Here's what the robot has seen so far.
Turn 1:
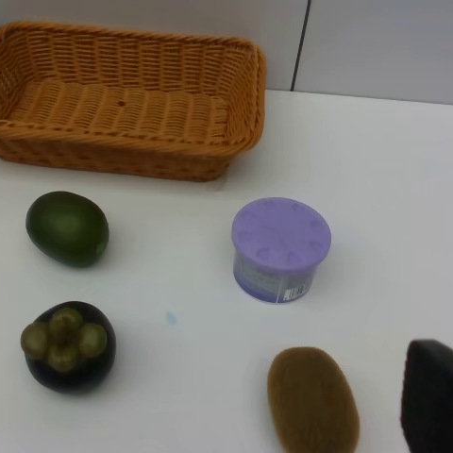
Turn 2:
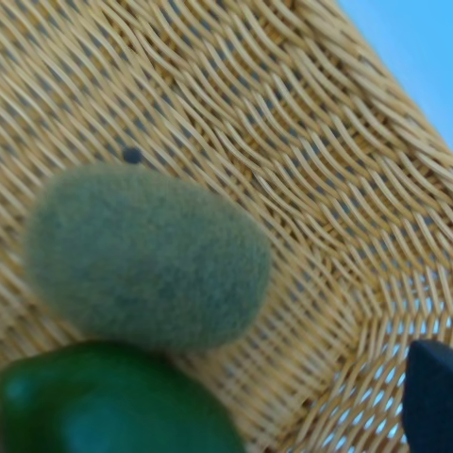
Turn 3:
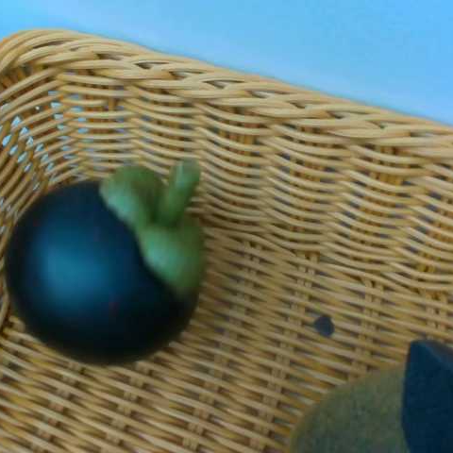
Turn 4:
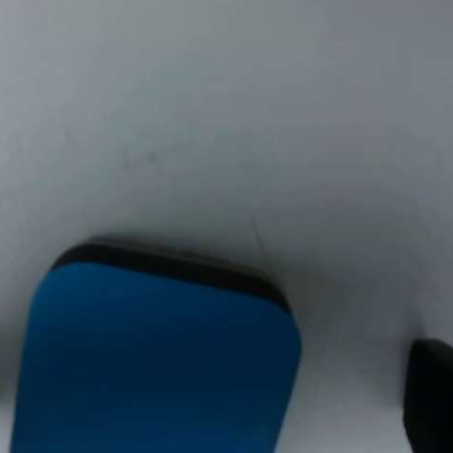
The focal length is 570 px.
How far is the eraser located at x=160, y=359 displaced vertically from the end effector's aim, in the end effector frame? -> 0.6 cm up
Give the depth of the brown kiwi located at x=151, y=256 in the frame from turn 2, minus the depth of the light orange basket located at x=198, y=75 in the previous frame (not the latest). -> -3.0 cm
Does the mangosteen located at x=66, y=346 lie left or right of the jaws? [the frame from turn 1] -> left
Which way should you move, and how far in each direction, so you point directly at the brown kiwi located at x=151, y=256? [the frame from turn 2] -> 0.7 cm to the left; 0.7 cm up
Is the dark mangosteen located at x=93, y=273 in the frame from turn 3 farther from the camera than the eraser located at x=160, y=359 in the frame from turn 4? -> yes
